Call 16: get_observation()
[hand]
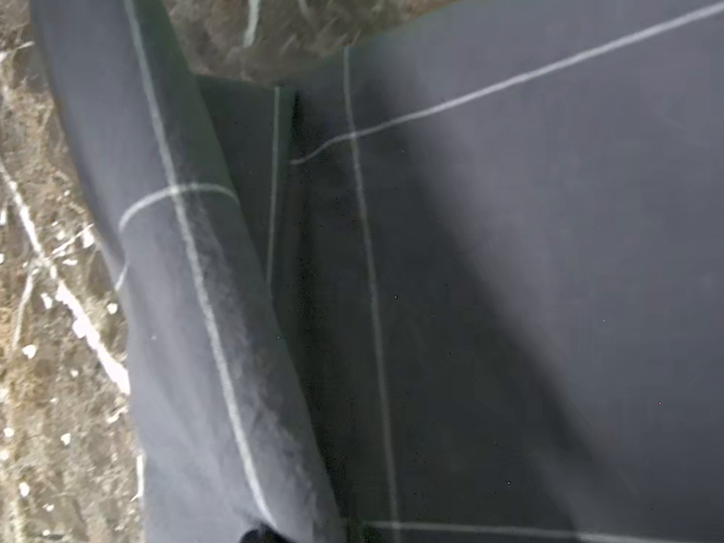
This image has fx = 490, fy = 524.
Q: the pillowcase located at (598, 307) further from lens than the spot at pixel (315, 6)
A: no
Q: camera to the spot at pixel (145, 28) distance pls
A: 3.7in
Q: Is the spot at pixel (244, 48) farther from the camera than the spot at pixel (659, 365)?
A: yes
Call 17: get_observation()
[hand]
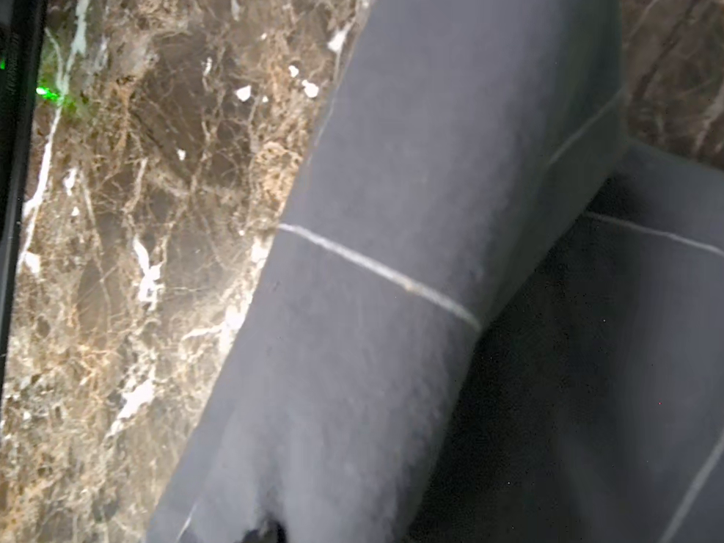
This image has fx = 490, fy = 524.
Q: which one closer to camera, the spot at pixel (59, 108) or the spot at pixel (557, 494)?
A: the spot at pixel (557, 494)
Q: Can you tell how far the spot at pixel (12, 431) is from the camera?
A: 8.5in
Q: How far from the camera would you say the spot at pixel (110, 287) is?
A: 8.5in
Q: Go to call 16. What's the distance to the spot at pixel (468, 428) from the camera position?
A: 4.5in
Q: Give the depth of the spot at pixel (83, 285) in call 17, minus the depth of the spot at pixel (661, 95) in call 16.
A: 4.7in
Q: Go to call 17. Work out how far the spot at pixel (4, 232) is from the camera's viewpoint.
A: 9.6in
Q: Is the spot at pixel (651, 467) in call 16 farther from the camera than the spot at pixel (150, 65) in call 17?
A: no
